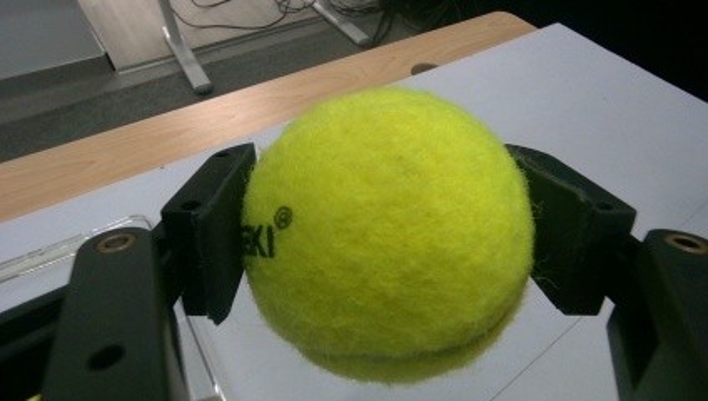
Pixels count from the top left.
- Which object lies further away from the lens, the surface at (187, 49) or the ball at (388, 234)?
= surface at (187, 49)
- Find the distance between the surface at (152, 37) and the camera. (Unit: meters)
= 1.693
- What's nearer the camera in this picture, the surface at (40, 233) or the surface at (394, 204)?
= surface at (394, 204)
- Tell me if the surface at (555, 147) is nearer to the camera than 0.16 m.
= no
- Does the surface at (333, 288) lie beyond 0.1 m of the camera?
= no
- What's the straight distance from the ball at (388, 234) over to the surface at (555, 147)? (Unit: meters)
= 0.380
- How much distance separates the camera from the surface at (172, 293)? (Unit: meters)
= 0.077
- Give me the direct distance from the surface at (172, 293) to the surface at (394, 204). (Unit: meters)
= 0.051
